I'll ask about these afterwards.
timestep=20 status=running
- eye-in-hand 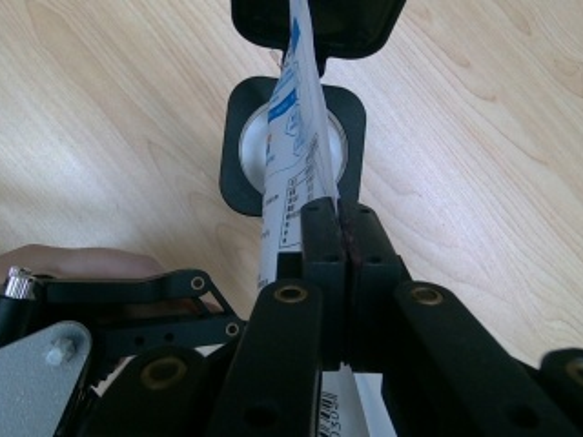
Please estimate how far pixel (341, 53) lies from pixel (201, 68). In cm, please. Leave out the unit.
12.7
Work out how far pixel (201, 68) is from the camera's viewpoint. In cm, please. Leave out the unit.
28.4
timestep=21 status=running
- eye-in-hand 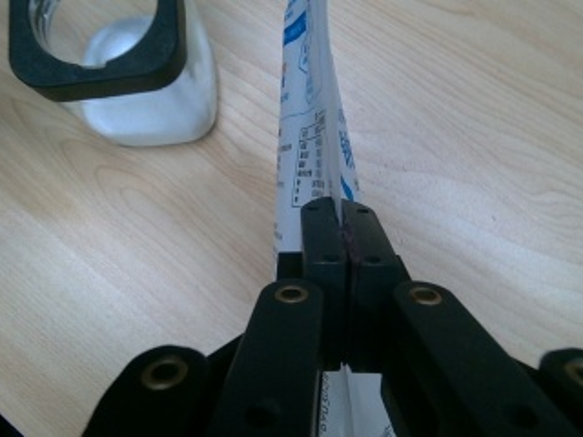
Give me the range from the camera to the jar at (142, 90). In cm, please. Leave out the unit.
17.8
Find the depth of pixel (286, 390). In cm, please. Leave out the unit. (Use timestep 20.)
5.1
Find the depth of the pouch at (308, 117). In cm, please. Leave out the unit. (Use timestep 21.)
14.8
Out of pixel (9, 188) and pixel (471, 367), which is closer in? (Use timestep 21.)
pixel (471, 367)
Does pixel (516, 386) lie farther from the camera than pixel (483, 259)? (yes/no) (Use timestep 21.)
no
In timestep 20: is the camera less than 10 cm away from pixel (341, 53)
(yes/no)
no
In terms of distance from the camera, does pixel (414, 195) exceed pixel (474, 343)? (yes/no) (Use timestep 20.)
yes
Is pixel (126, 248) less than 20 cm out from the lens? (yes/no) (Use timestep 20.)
no
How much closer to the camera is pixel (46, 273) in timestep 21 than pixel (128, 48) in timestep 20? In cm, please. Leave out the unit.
4.3
